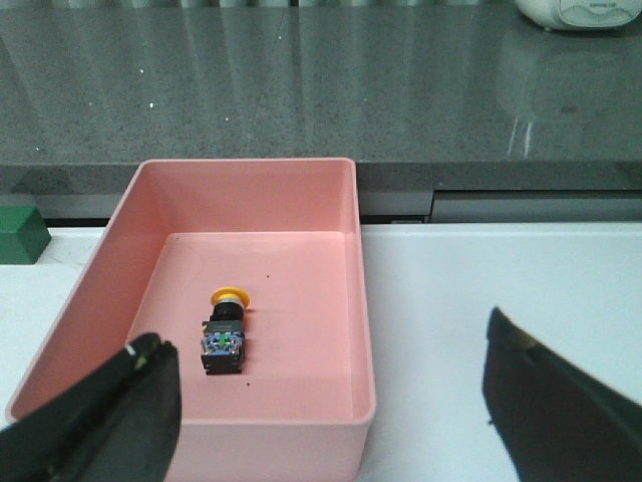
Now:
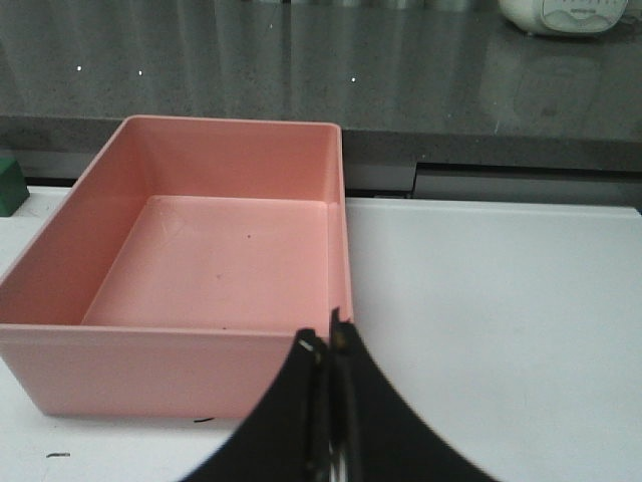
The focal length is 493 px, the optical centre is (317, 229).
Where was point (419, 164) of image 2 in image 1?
[436, 191]
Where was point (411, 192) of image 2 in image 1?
[429, 216]
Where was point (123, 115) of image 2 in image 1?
[138, 159]
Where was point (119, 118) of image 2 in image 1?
[134, 163]
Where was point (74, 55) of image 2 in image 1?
[86, 87]
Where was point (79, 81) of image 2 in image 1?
[92, 120]
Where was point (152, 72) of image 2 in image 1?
[164, 104]
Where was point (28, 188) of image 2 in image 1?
[49, 231]
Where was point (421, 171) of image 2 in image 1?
[439, 195]
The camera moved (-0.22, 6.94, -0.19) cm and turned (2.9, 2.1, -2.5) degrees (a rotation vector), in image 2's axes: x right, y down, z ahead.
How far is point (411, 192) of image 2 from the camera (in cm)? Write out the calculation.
Match in image 1: (429, 216)
Lens distortion: small
With the camera's turn undone = (429, 216) rotated by (-2.9, -2.1, 2.5) degrees = (410, 245)
Shift in y = 245 - 192 = 53 px
Pixels from centre = 245 - 229 = 16 px
Depth = (focal length × move down - pixels from centre × move ahead) / shift = (493 × 6.94 - 16 × (-0.19)) / 53 = (3421.42 - (-3.04)) / 53 = 3424.46 / 53 = 64.6 cm
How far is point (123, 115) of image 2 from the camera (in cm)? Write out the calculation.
Match in image 1: (138, 159)
Lens distortion: small
With the camera's turn undone = (138, 159) rotated by (-2.9, -2.1, 2.5) degrees = (121, 175)
Shift in y = 175 - 115 = 60 px
Pixels from centre = 175 - 229 = -54 px
Depth = (focal length × move down - pixels from centre × move ahead) / shift = (493 × 6.94 - (-54) × (-0.19)) / 60 = (3421.42 - 10.26) / 60 = 3411.16 / 60 = 56.9 cm
